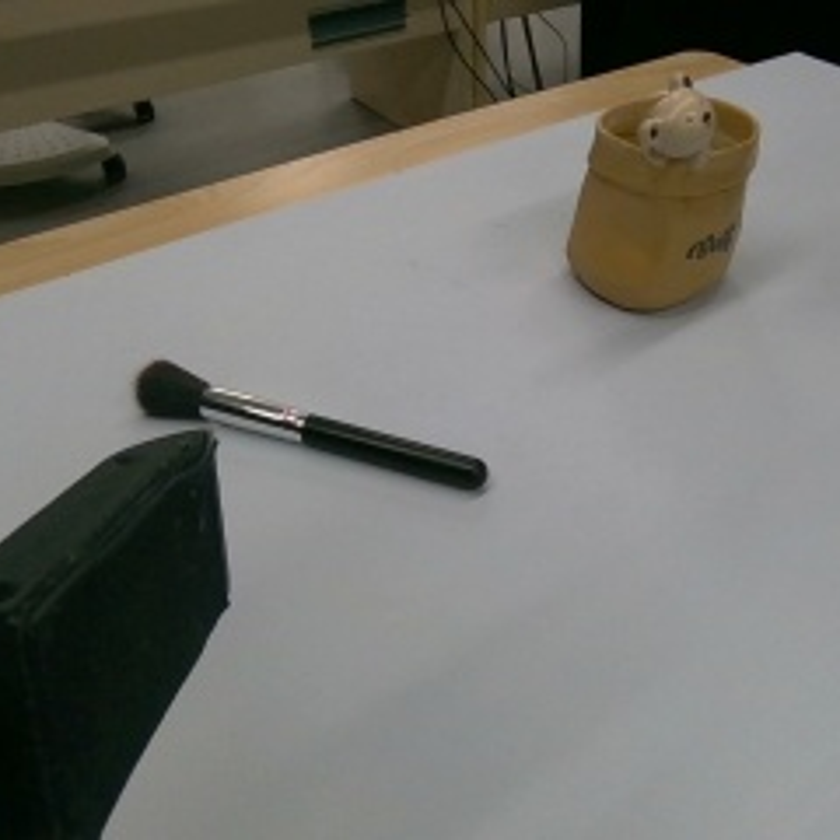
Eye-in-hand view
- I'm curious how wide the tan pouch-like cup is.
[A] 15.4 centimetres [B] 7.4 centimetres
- B
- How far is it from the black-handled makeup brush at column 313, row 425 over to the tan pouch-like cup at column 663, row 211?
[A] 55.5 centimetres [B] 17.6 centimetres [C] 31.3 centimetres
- B
